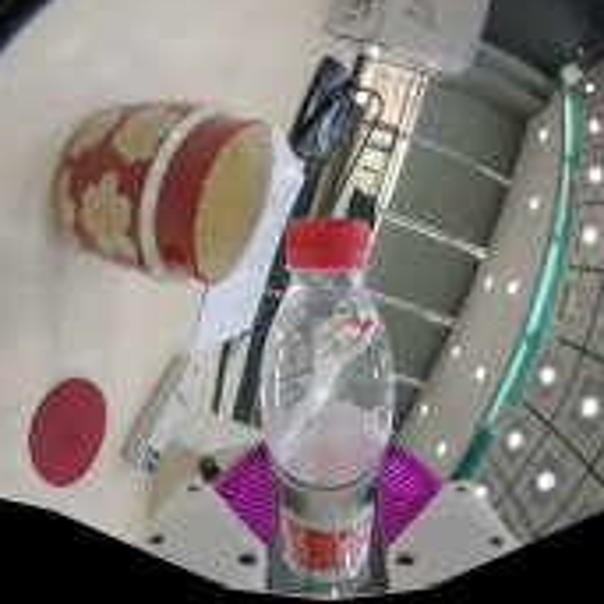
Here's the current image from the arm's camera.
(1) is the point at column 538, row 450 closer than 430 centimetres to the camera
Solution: yes
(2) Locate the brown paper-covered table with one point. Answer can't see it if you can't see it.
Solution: can't see it
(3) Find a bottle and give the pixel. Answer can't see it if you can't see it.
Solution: column 326, row 404
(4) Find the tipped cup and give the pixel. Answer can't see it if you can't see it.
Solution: column 167, row 192
